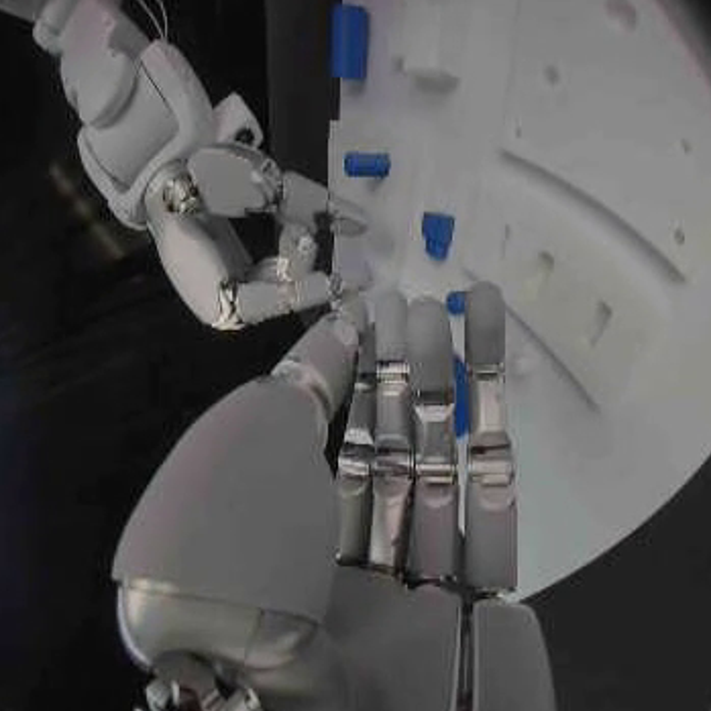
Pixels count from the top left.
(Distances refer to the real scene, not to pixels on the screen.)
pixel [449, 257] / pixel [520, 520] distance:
6.4 in
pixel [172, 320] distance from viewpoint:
41.7 in
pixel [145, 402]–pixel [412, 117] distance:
40.9 in
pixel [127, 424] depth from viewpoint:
29.3 in
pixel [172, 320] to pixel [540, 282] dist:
51.0 in
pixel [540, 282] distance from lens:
5.2 in
